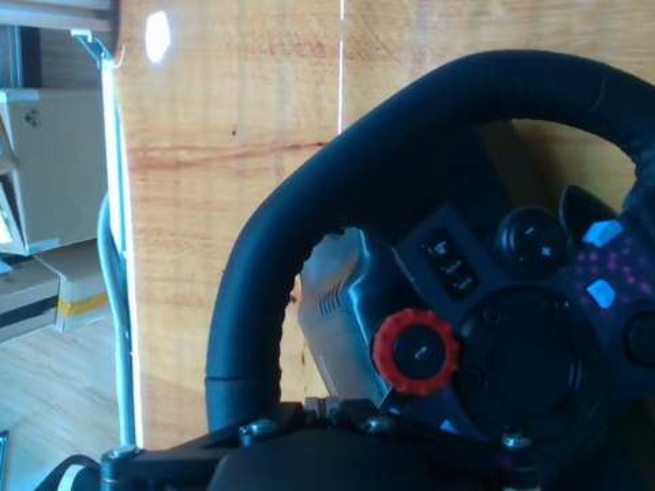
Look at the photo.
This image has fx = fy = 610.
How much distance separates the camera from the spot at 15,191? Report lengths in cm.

148.4 cm

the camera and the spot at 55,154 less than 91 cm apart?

no

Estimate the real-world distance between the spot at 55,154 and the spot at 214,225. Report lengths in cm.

115.2 cm

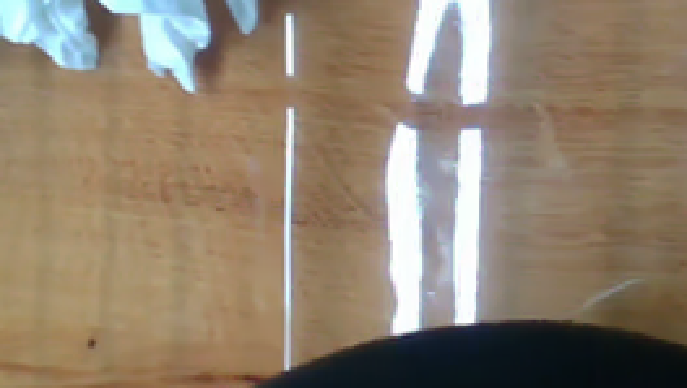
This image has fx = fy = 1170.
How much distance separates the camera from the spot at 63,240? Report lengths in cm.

54.2 cm

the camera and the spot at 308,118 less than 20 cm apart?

no

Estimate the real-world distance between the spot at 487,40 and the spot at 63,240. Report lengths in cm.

22.8 cm

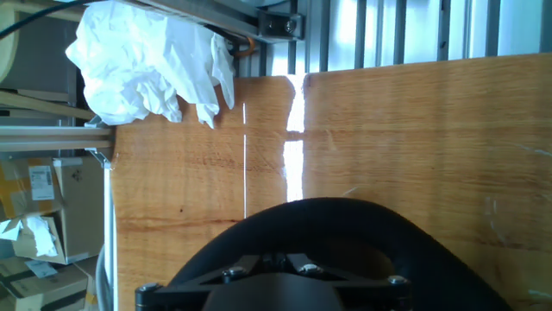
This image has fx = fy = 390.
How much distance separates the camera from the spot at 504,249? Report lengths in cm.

33.8 cm

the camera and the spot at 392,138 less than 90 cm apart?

yes

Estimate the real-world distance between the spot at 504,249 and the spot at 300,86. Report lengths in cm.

25.0 cm

